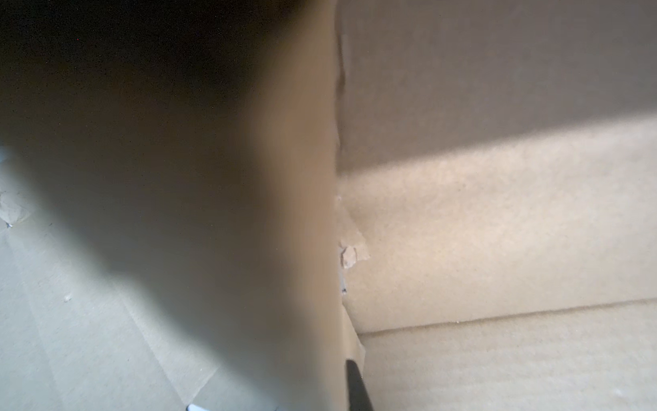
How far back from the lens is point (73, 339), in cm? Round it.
That's 19 centimeters.
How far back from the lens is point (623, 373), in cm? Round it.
That's 13 centimeters.
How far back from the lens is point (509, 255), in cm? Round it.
That's 13 centimeters.
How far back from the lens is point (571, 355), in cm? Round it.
That's 14 centimeters.
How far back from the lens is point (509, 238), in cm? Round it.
That's 12 centimeters.
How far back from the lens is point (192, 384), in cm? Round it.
That's 16 centimeters.
